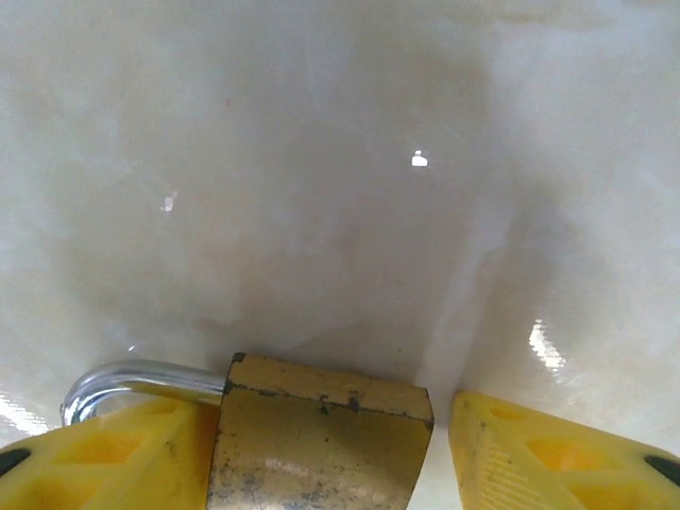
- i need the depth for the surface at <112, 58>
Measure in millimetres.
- 63 millimetres
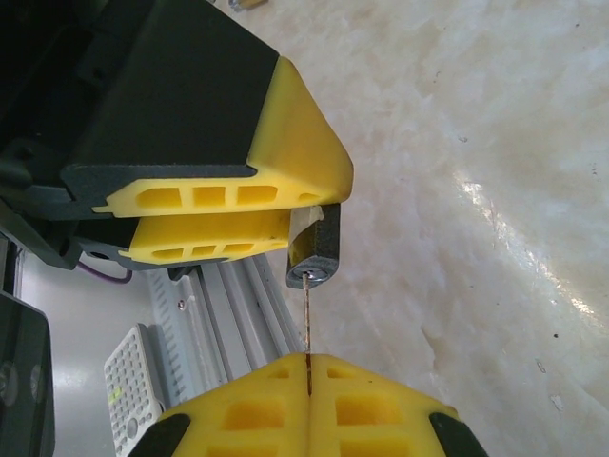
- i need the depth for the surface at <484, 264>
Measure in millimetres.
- 211 millimetres
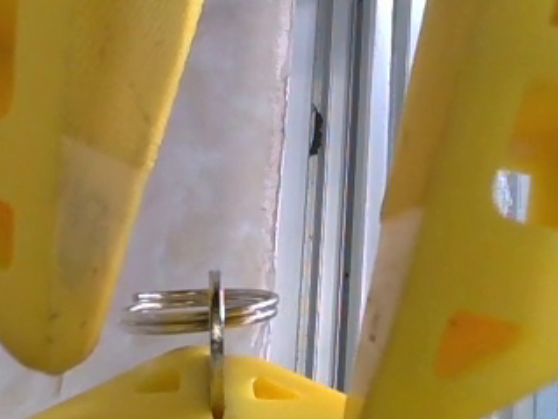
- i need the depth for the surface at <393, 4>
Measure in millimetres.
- 319 millimetres
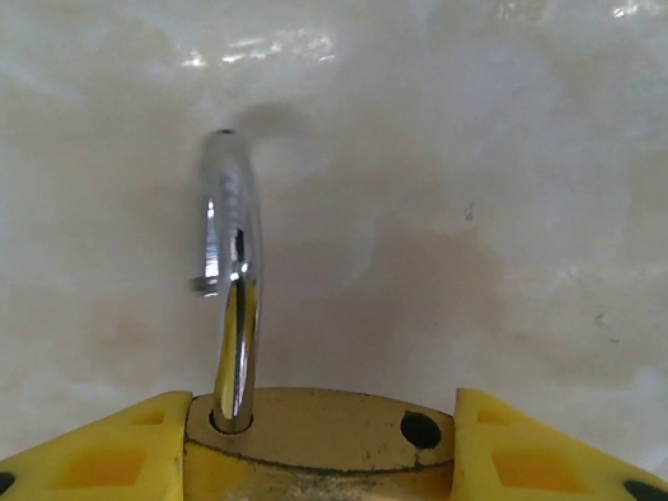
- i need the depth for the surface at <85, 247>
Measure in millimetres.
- 110 millimetres
